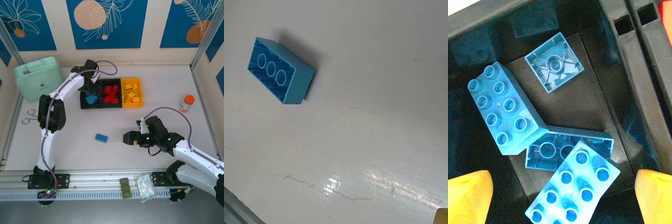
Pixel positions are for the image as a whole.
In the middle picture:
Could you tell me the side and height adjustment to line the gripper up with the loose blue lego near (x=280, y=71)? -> 3.2 cm to the left; 1.7 cm up
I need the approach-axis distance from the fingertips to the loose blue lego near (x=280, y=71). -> approximately 13.9 cm
